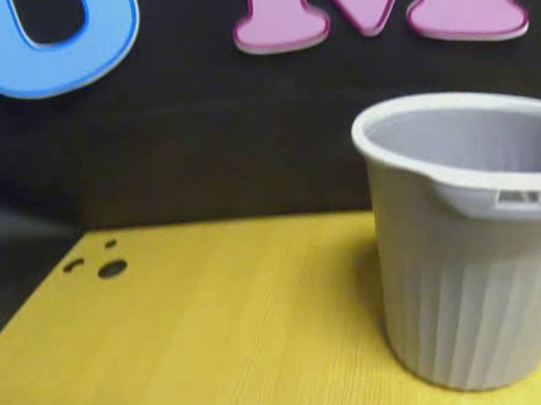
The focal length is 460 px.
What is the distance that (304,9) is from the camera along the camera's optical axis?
0.472 meters

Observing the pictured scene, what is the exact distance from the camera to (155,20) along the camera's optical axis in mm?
500

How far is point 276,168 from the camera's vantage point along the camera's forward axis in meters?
0.641

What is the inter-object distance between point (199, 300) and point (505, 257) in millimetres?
408

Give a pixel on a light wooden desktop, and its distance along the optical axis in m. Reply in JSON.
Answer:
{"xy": [245, 341], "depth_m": 0.476}

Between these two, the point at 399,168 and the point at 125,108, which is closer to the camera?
the point at 399,168

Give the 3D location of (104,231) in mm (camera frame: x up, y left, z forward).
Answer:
(-53, 310, 792)

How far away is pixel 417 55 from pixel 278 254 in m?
0.359

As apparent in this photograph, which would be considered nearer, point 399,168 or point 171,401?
point 399,168

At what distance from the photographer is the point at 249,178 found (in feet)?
2.165

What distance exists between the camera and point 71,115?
0.604m

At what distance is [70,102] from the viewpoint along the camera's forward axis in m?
0.585

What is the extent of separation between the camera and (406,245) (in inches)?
11.89

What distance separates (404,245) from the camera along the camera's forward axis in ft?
0.996

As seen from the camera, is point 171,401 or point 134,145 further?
point 134,145

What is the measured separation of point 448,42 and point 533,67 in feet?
0.393

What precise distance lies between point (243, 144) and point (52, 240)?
1.490 ft

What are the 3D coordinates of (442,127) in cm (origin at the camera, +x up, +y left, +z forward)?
(8.3, -15.8, 39.0)
